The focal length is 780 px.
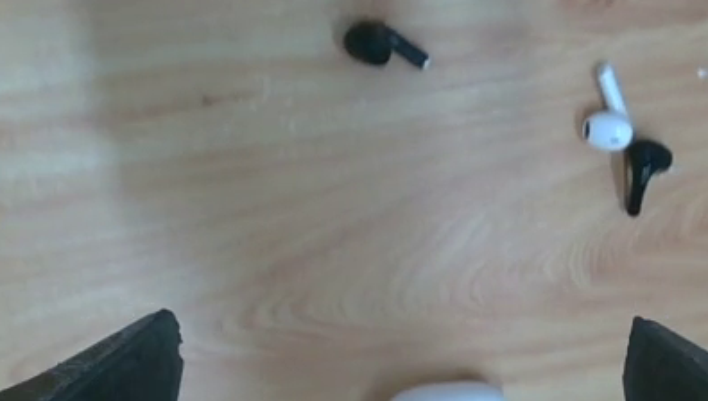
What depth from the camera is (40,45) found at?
25.8 centimetres

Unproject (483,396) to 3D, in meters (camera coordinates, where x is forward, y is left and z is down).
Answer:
(0.299, -0.051, 0.077)

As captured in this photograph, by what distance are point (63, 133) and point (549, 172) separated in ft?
0.579

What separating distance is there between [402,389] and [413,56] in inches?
5.21

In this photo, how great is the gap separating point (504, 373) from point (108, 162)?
17.6 cm

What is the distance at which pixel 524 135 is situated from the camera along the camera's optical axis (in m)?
0.295

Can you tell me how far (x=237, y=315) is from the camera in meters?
0.291

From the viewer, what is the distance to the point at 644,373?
13.0cm

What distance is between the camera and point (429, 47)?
0.922ft

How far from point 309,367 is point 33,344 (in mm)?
99

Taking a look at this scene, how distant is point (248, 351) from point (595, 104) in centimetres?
16.4

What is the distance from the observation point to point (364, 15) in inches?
10.78

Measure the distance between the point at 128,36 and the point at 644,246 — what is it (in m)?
0.215

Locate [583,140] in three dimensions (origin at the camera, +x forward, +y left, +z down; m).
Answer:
(0.300, -0.090, -0.023)

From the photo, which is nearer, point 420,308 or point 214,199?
point 214,199

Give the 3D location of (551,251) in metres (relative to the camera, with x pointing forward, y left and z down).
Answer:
(0.309, -0.080, 0.021)

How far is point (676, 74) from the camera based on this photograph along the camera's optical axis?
0.986ft

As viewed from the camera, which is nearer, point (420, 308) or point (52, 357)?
point (52, 357)

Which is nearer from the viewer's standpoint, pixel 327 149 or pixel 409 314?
pixel 327 149

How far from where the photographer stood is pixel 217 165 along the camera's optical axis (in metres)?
0.277

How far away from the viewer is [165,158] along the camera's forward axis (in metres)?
0.273
